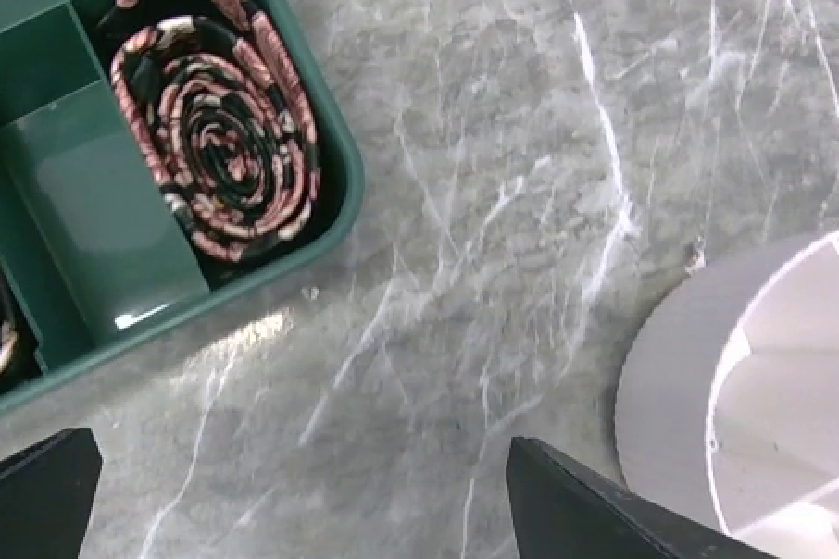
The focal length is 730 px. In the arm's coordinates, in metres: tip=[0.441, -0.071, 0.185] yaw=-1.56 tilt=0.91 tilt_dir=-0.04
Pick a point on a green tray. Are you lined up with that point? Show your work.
Green tray: pixel (4, 71)
Spot straight below the gripper: (291, 414)
Gap right in the picture ≈ -0.110 m
Gap up in the picture ≈ 0.129 m
Picture right, in the arm's axes = (cos(yaw), sin(yaw)) = (cos(-1.56), sin(-1.56)) = (0.011, -1.000)
Picture up, in the arm's axes = (-sin(yaw), cos(yaw)) = (1.000, 0.011)
Move = gap right × picture right + gap up × picture up = -0.110 × (0.011, -1.000) + 0.129 × (1.000, 0.011) = (0.128, 0.111) m
Goal = tip + move = (0.441, -0.071) + (0.128, 0.111) = (0.569, 0.040) m
Length of the move = √(0.128² + 0.111²) = 0.169 m
Lined up (within 0.02 m)? 0.169 ≥ 0.02, so no
